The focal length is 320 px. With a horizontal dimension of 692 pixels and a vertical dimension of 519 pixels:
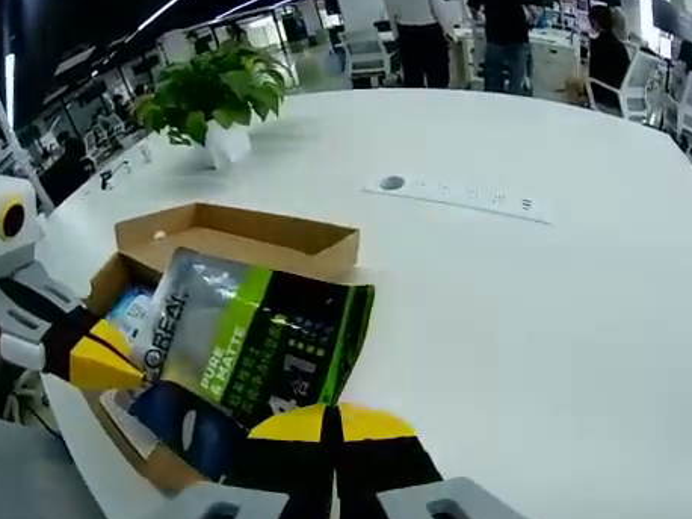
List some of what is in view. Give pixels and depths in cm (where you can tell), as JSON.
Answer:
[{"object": "brown shoe box", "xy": [242, 232], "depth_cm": 43.5}, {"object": "blue wipes pack", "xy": [130, 313], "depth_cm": 34.0}, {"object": "round white table", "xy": [571, 301], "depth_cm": 27.3}, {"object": "potted plant", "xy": [209, 90], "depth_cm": 55.9}, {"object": "small cable port", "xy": [393, 185]}]

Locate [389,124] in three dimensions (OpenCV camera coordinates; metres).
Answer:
(0.102, -0.313, 0.691)

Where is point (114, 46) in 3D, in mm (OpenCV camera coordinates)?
(-4383, -4180, 3848)

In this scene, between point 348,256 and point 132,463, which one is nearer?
point 132,463

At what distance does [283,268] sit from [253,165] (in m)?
0.419

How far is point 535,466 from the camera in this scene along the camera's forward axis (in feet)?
0.577

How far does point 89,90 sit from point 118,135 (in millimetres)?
1477

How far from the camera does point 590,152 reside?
0.474 meters

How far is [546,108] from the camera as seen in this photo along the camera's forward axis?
657 mm

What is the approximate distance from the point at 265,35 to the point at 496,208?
6.324 m

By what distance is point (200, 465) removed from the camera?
5.04 inches

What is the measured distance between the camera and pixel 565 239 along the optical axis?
0.335 meters

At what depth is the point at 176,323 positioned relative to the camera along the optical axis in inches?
6.56

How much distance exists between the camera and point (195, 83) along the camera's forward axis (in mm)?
540

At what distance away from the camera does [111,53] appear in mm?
3896

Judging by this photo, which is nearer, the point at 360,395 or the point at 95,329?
the point at 95,329

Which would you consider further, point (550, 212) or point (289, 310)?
point (550, 212)

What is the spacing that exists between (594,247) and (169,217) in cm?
60.4
